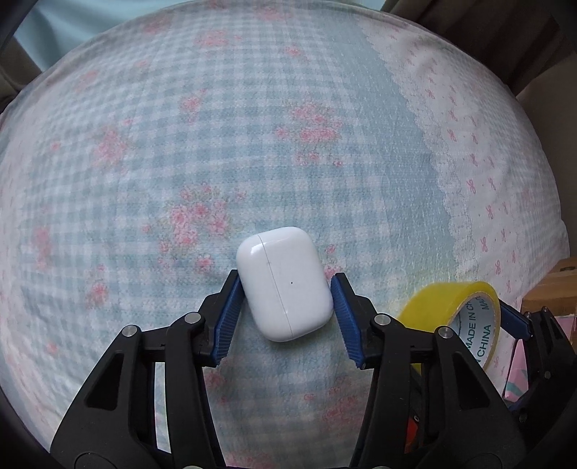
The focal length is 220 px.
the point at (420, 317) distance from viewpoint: 10.7 centimetres
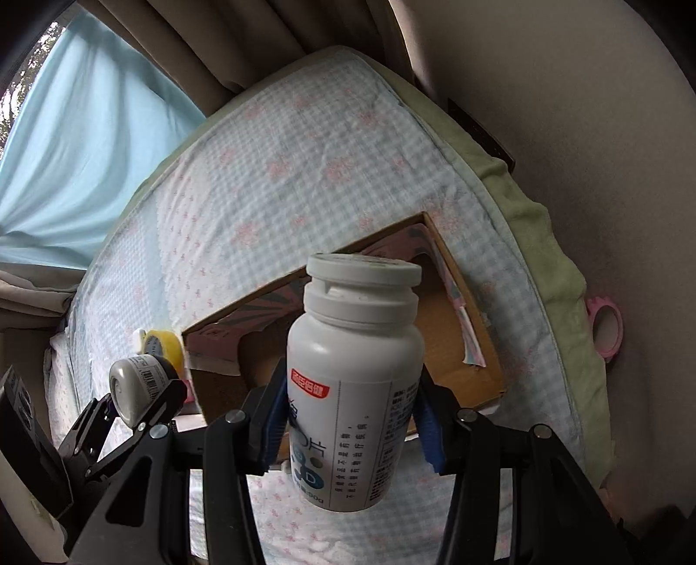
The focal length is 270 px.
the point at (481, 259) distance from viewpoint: 26.3 centimetres
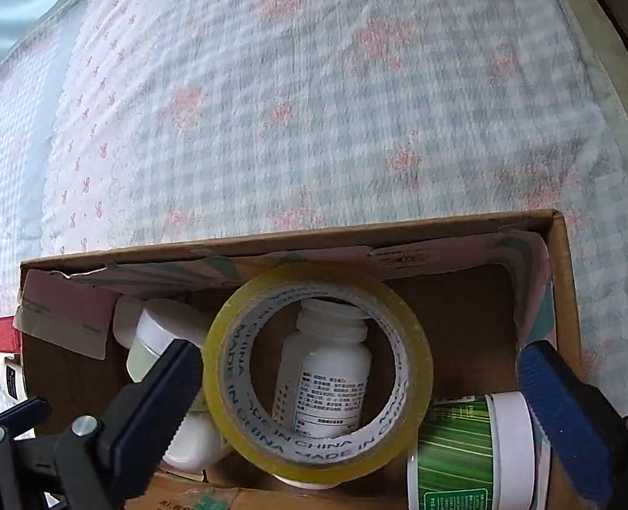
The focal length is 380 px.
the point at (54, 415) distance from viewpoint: 20.0 centimetres
